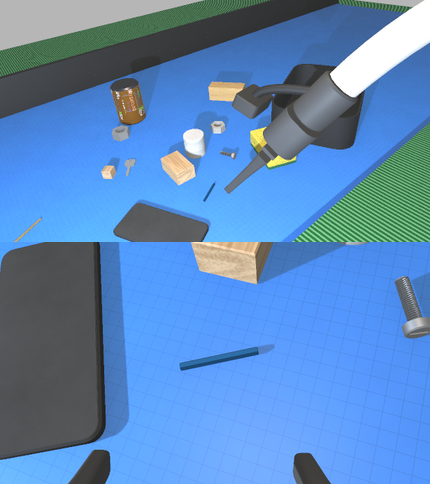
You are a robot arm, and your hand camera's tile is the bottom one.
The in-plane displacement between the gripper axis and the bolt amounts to 11.8 centimetres right and 5.0 centimetres up.
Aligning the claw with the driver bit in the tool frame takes 0.9 centimetres right and 2.1 centimetres up.
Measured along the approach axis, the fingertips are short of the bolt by 7.6 centimetres.
